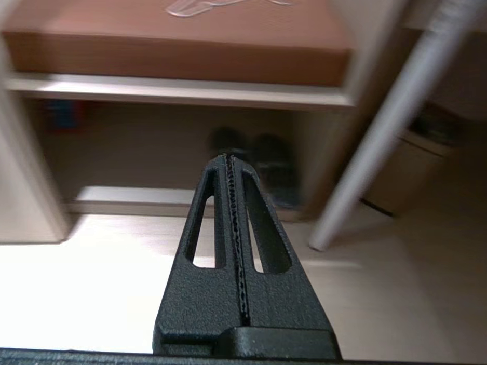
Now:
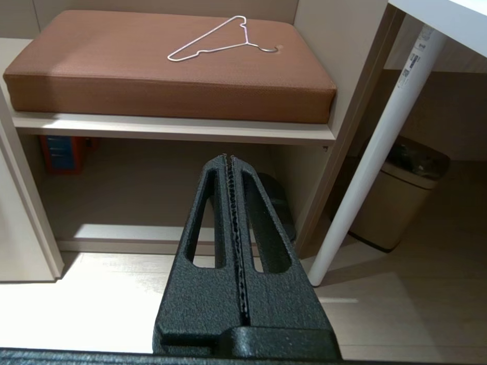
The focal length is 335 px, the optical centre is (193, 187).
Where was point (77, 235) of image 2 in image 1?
[80, 197]
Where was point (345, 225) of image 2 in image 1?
[351, 193]
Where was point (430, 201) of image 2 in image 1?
[441, 165]
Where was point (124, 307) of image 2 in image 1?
[129, 268]
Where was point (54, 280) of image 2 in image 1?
[58, 241]
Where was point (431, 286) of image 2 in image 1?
[434, 252]
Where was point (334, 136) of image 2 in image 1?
[347, 101]
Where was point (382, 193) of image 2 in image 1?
[392, 158]
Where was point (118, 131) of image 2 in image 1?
[117, 94]
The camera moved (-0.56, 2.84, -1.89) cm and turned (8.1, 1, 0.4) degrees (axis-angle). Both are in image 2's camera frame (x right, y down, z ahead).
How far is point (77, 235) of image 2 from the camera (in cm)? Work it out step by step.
In image 1: (80, 197)
Lens distortion: small
With the camera's turn undone = (80, 197) rotated by (-8.1, -1, -0.4) degrees = (72, 246)
Parallax in y = 246 - 235 = 11 px
Pixels from centre = 246 - 187 = 59 px
Depth = (focal length · move down - pixels from centre · move ahead) / parallax = (335 · 2.84 - 59 · (-1.89)) / 11 = (951.4 - (-111.51)) / 11 = 1062.91 / 11 = 96.6 cm
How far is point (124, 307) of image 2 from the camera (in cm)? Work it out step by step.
In image 1: (129, 268)
Lens distortion: small
With the camera's turn undone = (129, 268) rotated by (-8.1, -1, -0.4) degrees = (121, 321)
Parallax in y = 321 - 307 = 14 px
Pixels from centre = 321 - 187 = 134 px
Depth = (focal length · move down - pixels from centre · move ahead) / parallax = (335 · 2.84 - 134 · (-1.89)) / 14 = (951.4 - (-253.26)) / 14 = 1204.66 / 14 = 86.0 cm
